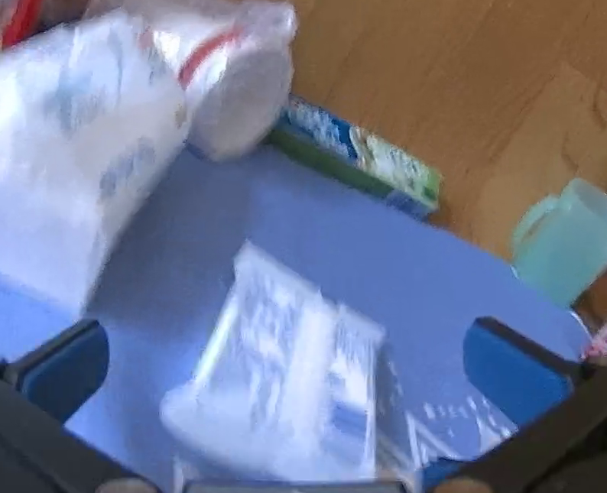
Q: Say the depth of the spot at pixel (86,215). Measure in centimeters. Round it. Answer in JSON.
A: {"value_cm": 16}
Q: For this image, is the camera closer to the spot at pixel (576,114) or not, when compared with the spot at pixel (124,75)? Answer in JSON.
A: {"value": false}
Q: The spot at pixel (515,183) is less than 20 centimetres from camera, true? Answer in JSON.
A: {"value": false}
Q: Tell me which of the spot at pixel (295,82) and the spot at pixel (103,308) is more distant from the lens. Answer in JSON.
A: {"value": "spot at pixel (295,82)"}
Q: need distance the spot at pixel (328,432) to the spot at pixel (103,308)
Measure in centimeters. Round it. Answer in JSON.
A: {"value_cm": 9}
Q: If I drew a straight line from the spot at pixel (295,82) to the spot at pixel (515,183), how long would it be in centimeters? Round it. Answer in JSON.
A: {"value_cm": 23}
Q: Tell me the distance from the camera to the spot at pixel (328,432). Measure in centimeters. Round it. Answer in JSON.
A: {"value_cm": 18}
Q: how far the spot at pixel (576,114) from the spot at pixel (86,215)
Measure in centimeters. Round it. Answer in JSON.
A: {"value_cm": 47}
